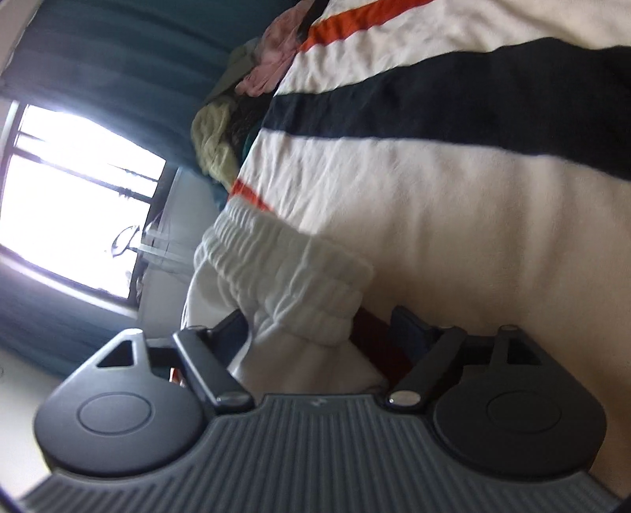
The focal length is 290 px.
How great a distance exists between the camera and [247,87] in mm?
1172

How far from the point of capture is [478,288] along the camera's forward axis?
115 mm

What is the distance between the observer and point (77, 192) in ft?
4.744

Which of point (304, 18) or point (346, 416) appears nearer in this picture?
point (346, 416)

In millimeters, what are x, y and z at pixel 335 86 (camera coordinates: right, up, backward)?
(20, 231, -381)

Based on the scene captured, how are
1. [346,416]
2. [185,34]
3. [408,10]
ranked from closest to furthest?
[346,416]
[408,10]
[185,34]

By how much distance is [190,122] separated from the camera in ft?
4.705

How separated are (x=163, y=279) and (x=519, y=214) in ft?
6.434

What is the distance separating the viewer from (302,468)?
3.9 centimetres

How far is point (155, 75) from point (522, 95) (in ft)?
5.944

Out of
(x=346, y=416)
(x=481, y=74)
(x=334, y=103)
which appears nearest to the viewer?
(x=346, y=416)

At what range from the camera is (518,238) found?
104mm

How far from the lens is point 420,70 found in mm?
206

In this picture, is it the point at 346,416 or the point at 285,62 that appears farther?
the point at 285,62

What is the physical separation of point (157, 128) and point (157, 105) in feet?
0.458

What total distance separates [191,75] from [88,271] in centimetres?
149.5

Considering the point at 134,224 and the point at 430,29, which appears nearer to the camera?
the point at 430,29

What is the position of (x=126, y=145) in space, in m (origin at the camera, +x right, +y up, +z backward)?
(-1.232, 0.637, -1.484)

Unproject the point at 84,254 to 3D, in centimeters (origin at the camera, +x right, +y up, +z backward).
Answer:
(-165.5, -6.0, -156.6)

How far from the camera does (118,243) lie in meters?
1.336

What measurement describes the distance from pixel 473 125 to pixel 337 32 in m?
0.430

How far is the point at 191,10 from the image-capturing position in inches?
47.99

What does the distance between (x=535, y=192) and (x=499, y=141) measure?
38 millimetres
